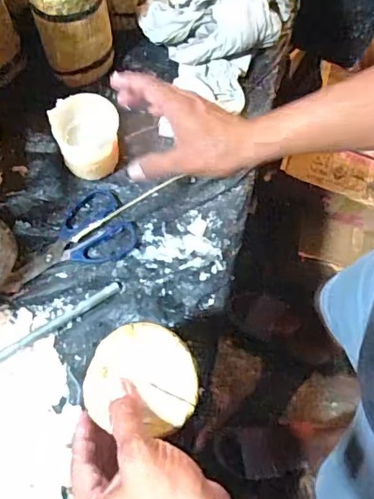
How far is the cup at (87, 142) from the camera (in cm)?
59.3
